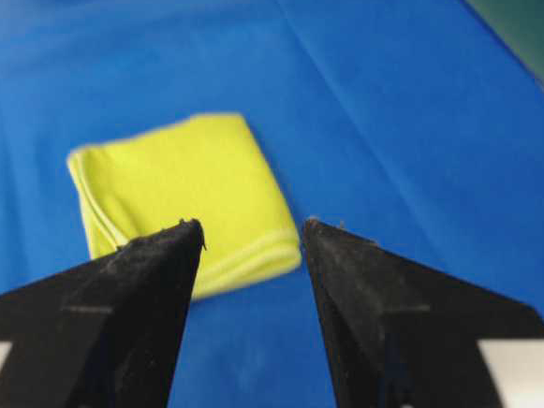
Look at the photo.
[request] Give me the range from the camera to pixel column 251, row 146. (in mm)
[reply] 476 millimetres.
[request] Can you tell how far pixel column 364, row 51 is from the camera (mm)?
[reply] 569 millimetres.
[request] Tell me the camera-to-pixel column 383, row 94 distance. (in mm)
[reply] 529 millimetres.
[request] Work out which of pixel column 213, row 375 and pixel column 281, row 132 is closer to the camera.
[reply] Pixel column 213, row 375.
